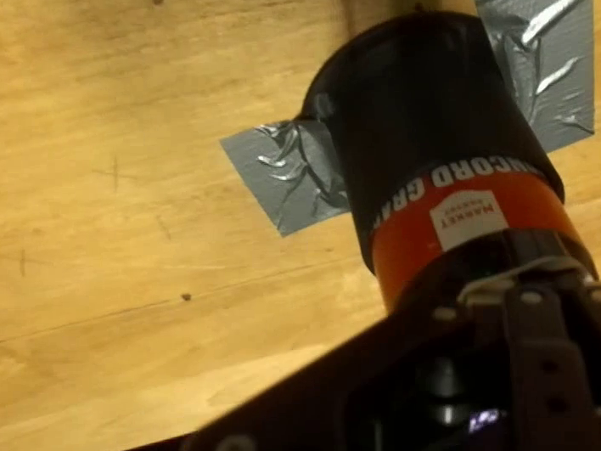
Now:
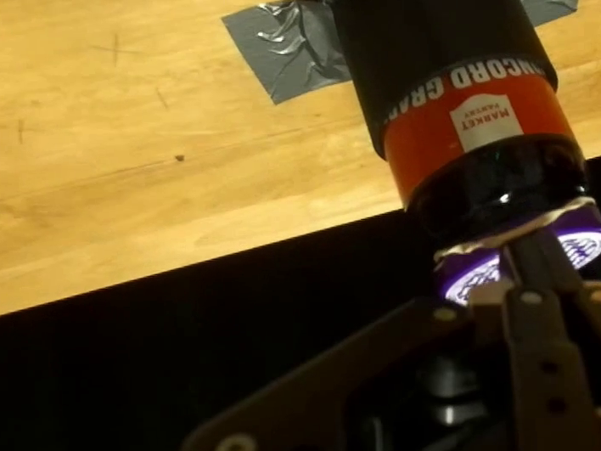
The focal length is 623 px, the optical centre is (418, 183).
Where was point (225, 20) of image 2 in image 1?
[223, 143]
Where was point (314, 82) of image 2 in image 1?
[321, 212]
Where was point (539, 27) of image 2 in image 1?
[555, 151]
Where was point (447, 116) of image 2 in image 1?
[427, 216]
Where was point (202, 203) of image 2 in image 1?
[213, 352]
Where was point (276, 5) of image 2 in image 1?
[273, 126]
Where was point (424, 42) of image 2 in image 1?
[409, 143]
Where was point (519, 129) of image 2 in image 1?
[504, 223]
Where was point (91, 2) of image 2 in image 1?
[90, 124]
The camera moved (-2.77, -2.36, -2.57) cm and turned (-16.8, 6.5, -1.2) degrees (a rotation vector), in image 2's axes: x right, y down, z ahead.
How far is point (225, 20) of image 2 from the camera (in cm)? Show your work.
Same point in image 1: (223, 143)
Lens distortion: small
Corrected for the turn = (223, 143) rotated by (16.8, -6.5, 1.2) degrees = (128, -62)
Disparity in x = 128 - 225 = -97 px
Pixels from centre = 128 - 418 = -290 px
Depth = (focal length * move right - pixels from centre * move ahead) / disparity = (623 * (-2.77) - (-290) * (-2.57)) / (-97) = (-1725.71 - 745.3) / (-97) = -2471.01 / (-97) = 25.5 cm
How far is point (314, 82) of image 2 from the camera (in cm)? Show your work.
Same point in image 1: (321, 212)
Lens distortion: small
Corrected for the turn = (321, 212) rotated by (16.8, -6.5, 1.2) degrees = (244, 21)
Disparity in x = 244 - 314 = -70 px
Pixels from centre = 244 - 418 = -174 px
Depth = (focal length * move right - pixels from centre * move ahead) / disparity = (623 * (-2.77) - (-174) * (-2.57)) / (-70) = (-1725.71 - 447.18) / (-70) = -2172.89 / (-70) = 31.0 cm
